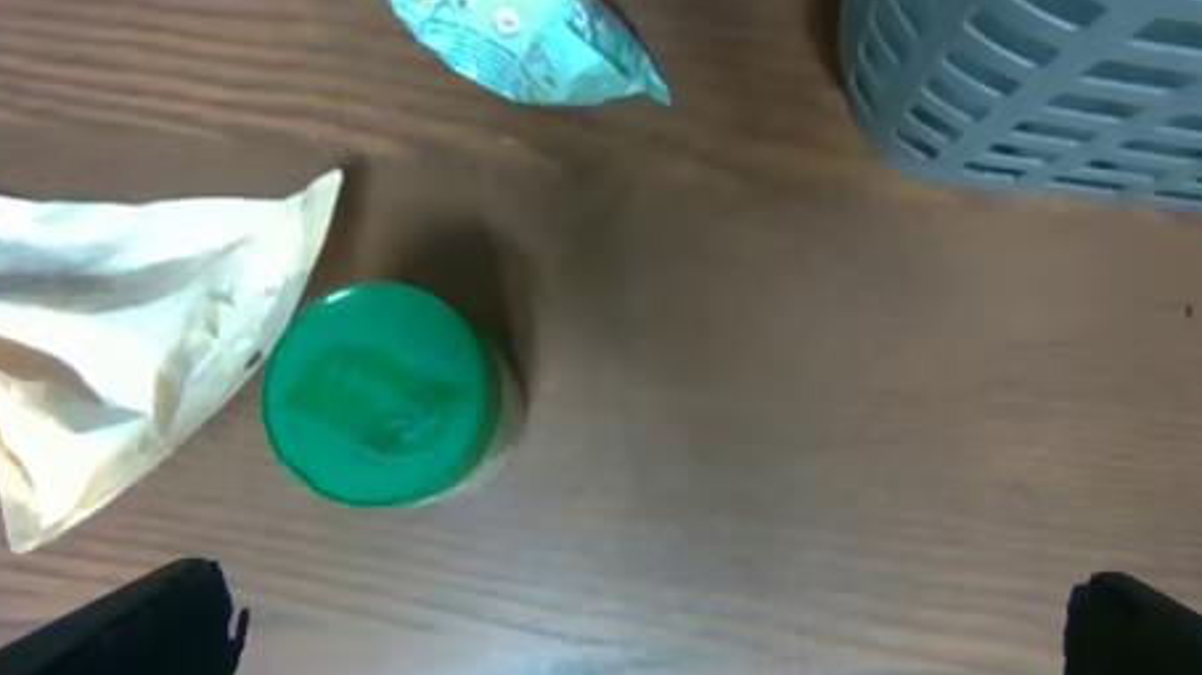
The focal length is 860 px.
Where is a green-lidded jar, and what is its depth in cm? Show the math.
Location: (390, 387)
Edge pixels: (297, 316), (464, 482)
Size in the image = √((464 - 297)² + (482 - 316)²) = 235 px
Actual size ≈ 6.9 cm
Distance from the camera = focal length × actual size / size in the image = 860 × 6.9 / 235 = 25.3 cm
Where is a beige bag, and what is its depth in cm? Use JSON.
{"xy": [101, 311], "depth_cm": 29.1}
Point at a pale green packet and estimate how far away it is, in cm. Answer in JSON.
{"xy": [496, 6], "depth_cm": 32.0}
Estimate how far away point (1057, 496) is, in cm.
32.9
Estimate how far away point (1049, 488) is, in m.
0.330
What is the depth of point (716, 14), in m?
0.361
